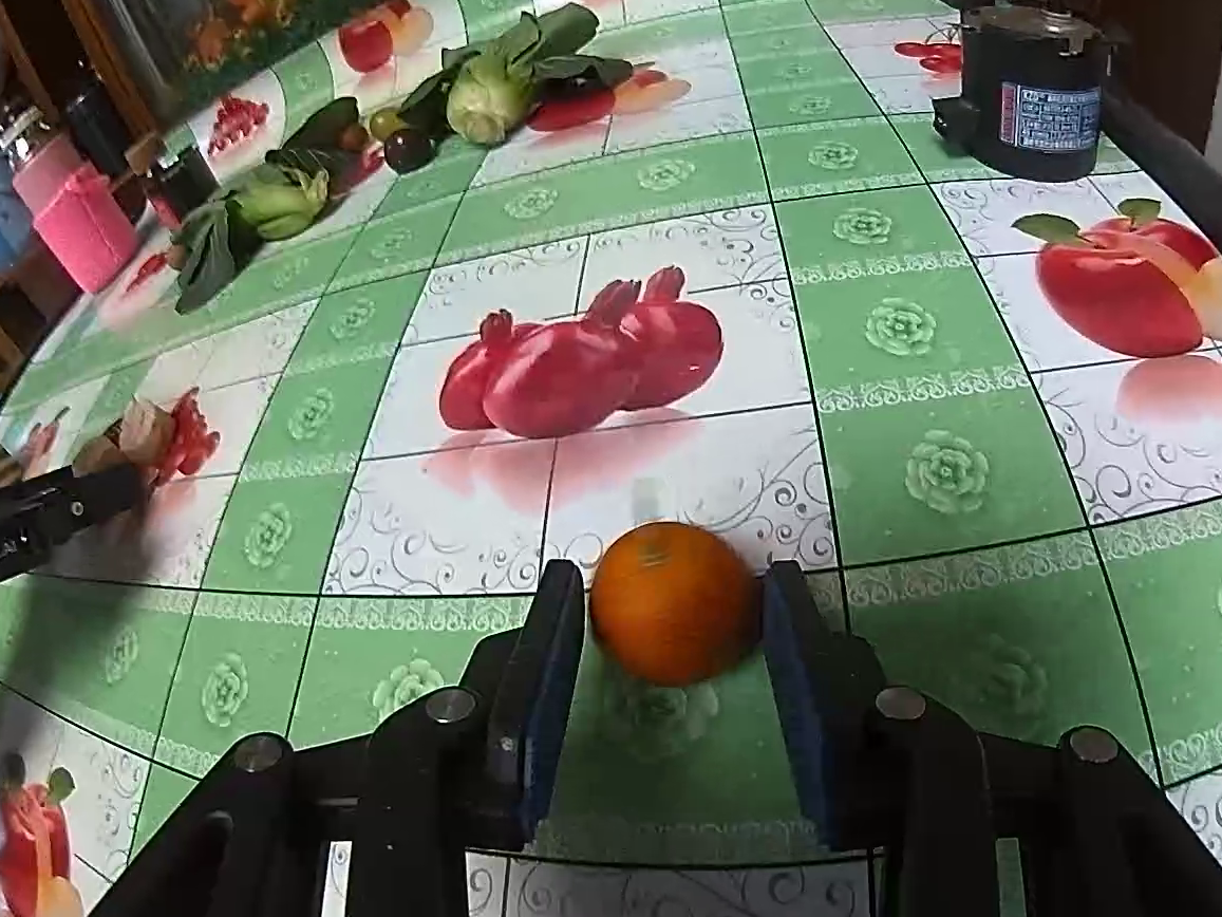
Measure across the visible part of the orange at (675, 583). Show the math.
Real size ≈ 3.1 cm
Endpoints: (675, 521), (675, 688)
Size in pixels = 688 - 521 = 167 px
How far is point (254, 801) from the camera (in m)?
0.055
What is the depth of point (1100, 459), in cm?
13.1
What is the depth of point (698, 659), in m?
0.109
